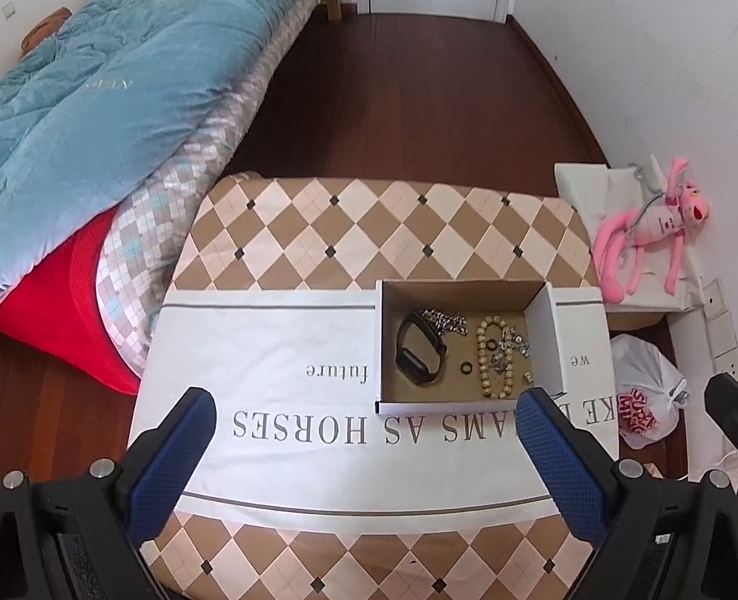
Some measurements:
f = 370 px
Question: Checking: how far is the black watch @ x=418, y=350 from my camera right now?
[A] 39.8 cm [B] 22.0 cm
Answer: A

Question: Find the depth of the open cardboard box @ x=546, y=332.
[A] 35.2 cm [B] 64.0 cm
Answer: A

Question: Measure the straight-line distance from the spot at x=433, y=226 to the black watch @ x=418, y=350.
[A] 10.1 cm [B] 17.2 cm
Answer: B

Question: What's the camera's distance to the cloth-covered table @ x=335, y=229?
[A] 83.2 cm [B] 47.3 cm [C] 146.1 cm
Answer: B

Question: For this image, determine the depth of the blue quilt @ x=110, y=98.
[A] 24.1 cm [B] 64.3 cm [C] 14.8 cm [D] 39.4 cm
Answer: D

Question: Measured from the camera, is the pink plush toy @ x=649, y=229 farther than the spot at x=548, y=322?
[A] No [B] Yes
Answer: B

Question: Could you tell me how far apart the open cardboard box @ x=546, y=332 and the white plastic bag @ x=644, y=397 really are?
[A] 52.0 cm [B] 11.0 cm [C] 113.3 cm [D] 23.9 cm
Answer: A

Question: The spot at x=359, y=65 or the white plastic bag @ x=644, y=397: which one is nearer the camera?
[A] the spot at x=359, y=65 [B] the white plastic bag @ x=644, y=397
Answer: B

